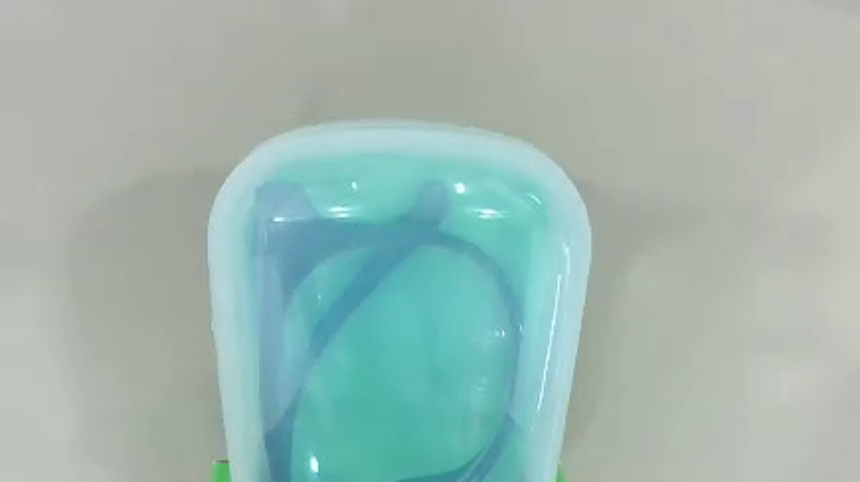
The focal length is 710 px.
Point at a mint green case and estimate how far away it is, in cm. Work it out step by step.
Location: (402, 261)
Opposite edges: (228, 437), (560, 437)
Span in the image = 560 - 228 = 332 px
True span ≈ 5.5 cm
Distance = focal length * true span / span in the image = 710 * 5.5 / 332 = 11.8 cm
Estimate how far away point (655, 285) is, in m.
0.20
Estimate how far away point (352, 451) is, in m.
0.11
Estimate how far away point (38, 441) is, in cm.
19.8
